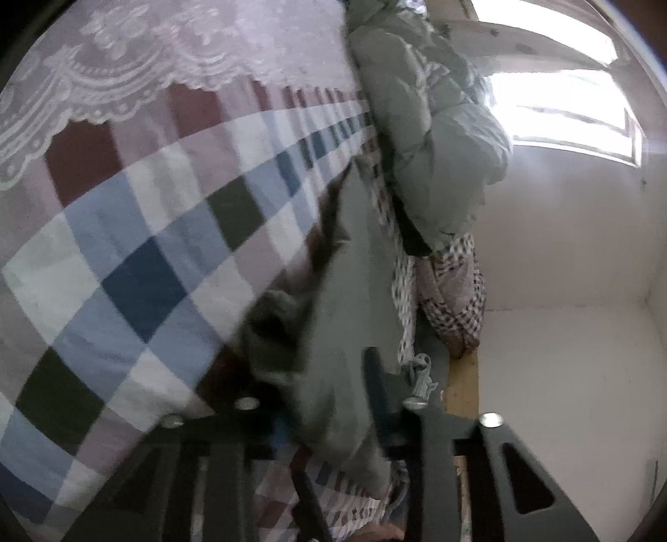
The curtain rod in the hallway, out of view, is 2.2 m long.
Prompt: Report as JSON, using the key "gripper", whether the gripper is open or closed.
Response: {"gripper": "open"}

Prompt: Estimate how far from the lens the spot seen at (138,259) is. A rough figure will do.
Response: around 62 millimetres

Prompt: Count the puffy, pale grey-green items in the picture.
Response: Just one

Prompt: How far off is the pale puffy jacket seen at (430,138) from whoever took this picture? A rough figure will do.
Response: around 393 millimetres

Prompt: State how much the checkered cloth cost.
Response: I can't tell the price of the checkered cloth from a photo.

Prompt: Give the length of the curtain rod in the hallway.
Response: The curtain rod in the hallway is 2.2 m long.

